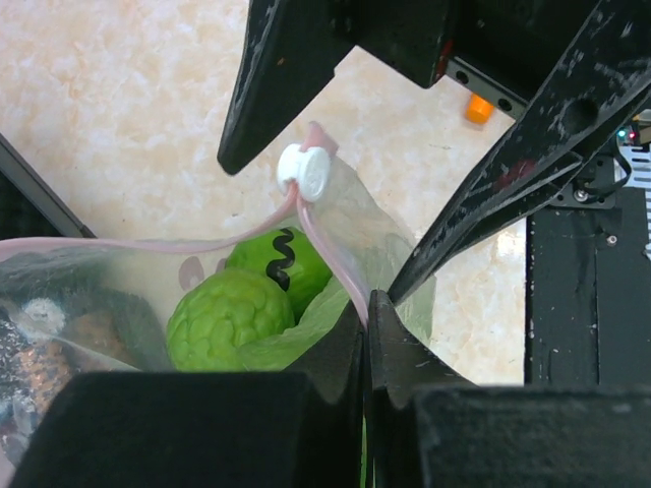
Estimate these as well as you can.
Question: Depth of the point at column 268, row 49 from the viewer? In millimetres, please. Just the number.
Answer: 143

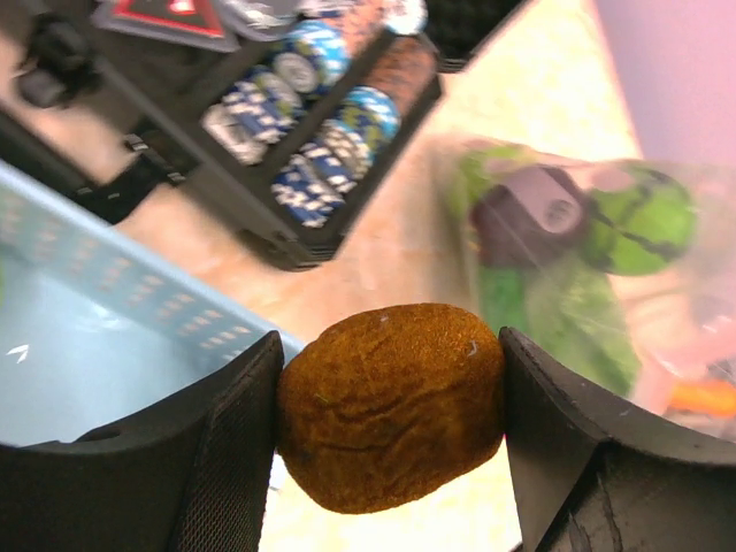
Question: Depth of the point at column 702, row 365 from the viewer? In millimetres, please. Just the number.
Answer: 188

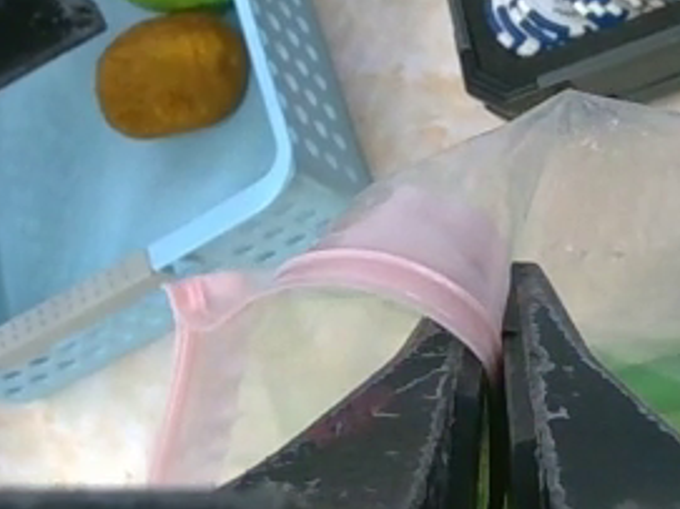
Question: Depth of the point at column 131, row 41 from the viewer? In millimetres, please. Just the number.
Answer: 483

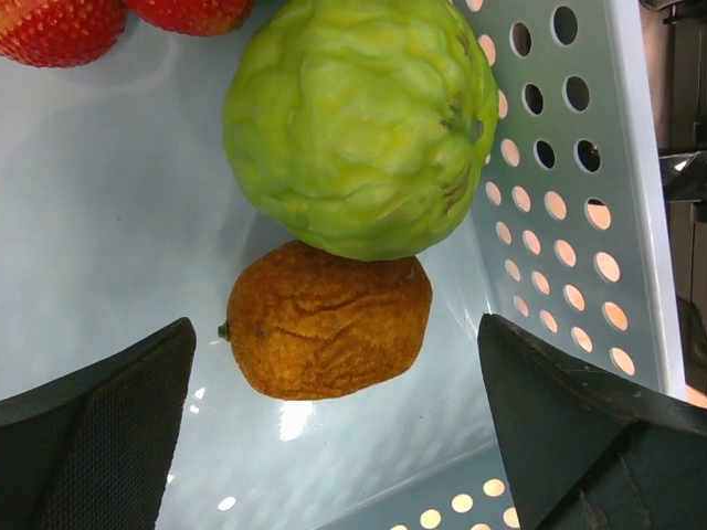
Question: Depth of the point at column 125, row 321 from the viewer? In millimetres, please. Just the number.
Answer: 166

